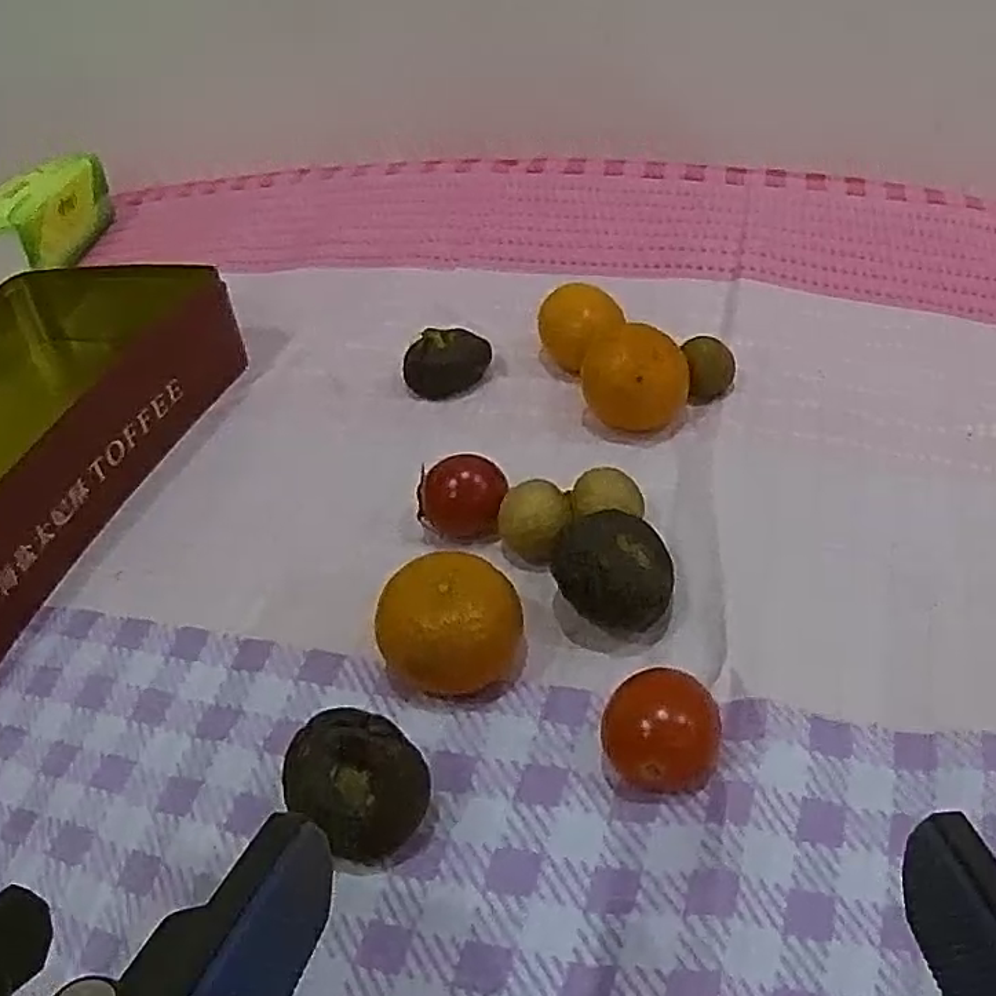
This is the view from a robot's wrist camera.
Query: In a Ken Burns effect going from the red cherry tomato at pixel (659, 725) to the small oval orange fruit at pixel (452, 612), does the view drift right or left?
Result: Left.
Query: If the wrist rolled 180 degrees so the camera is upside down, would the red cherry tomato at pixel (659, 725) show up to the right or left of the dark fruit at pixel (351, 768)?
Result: Left.
